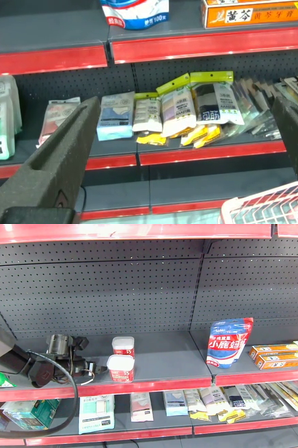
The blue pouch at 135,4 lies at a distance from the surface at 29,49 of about 0.21 m.
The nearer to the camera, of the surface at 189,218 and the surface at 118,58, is the surface at 118,58.
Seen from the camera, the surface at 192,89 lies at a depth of 0.78 m.
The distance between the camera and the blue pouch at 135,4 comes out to 0.40 m.
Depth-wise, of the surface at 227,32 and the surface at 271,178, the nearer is the surface at 227,32.
